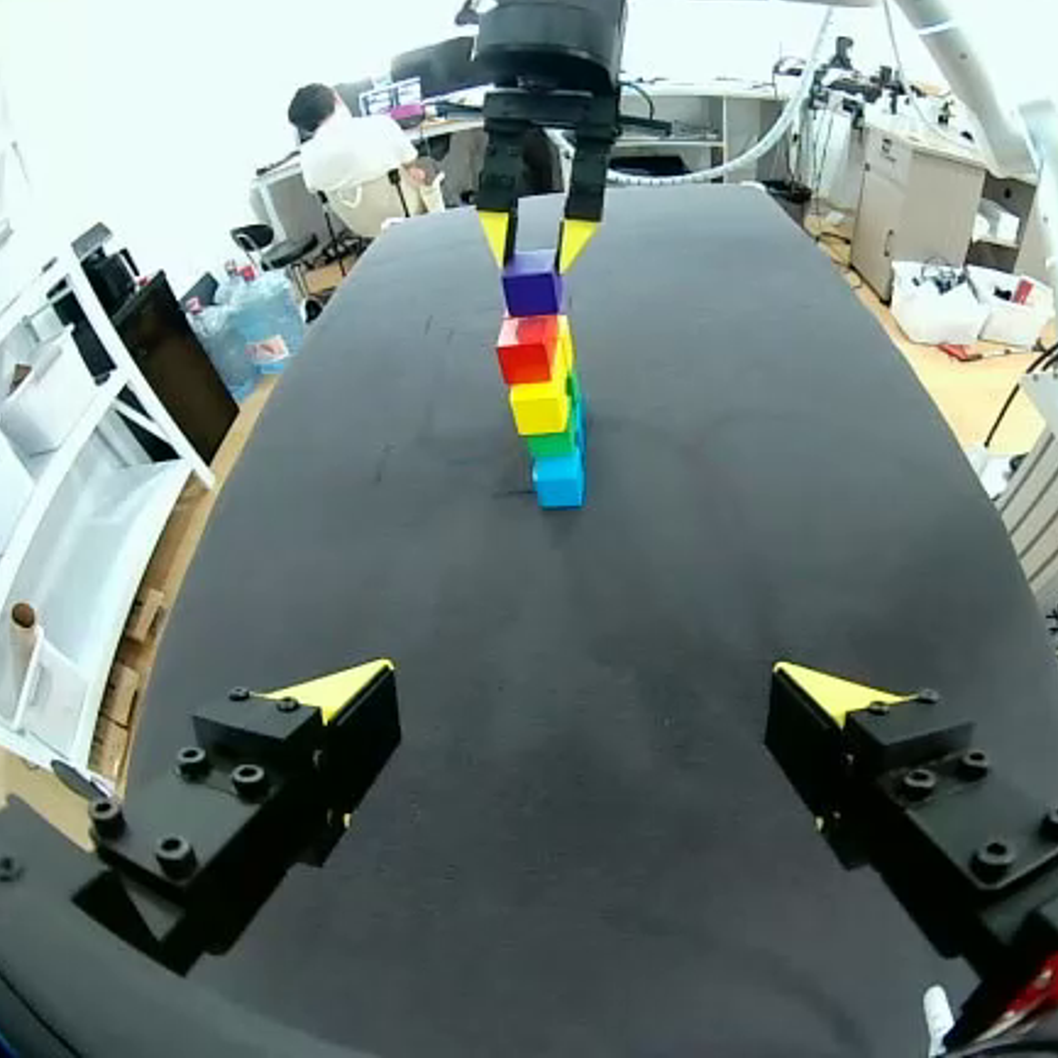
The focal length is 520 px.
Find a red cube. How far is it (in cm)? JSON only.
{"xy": [526, 338], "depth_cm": 29.9}
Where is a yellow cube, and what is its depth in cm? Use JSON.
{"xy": [538, 404], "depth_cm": 31.4}
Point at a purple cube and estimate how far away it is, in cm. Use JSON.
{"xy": [533, 287], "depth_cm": 28.9}
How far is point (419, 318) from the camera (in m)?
0.567
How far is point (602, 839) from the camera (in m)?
0.223
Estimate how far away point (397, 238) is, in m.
0.767
